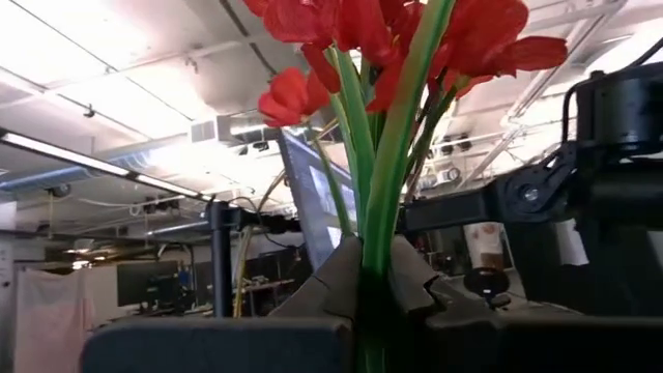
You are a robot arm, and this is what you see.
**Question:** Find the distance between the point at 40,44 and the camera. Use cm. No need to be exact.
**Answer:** approx. 243 cm

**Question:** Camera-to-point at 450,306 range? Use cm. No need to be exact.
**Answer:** approx. 6 cm

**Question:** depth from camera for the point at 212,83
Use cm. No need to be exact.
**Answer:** approx. 321 cm

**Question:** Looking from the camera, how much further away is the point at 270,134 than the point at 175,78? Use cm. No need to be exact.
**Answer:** approx. 61 cm

